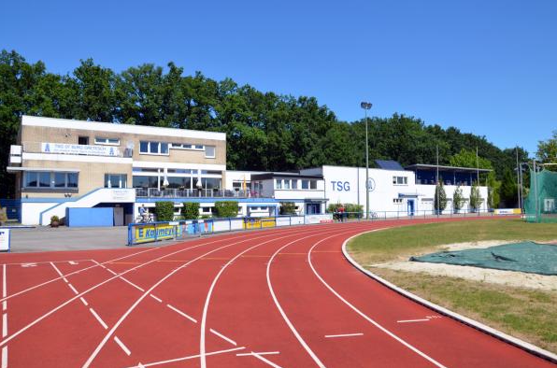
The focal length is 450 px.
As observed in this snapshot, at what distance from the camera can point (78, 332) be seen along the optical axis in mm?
9839

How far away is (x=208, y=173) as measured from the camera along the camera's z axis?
178 ft

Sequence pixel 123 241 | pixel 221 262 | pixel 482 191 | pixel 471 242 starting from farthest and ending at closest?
pixel 482 191, pixel 123 241, pixel 471 242, pixel 221 262

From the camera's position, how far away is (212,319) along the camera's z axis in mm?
10821

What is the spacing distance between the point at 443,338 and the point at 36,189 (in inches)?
1672

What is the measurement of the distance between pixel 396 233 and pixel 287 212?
20.6m

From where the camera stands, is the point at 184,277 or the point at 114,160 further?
the point at 114,160

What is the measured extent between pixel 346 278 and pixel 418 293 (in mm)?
3558

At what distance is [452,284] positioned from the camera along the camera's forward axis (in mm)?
14047

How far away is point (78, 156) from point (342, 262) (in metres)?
33.8

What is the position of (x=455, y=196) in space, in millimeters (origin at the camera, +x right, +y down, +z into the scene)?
(27922, 1989, 71118)

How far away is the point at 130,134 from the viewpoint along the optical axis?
49753 mm

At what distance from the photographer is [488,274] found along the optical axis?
1529 cm

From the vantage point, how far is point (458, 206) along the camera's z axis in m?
71.1

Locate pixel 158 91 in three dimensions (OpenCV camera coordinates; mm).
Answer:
(-17652, -13668, 66228)

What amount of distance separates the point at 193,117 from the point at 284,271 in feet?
177

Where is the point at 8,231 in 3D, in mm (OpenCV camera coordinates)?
(-14721, 2577, 24576)

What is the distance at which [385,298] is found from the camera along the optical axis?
13003 millimetres

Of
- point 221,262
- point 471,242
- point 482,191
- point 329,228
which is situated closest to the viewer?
point 221,262

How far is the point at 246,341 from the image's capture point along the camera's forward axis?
9175mm

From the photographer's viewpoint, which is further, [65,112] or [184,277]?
[65,112]

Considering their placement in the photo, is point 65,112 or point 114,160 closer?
point 114,160

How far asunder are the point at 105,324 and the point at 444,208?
66505 mm
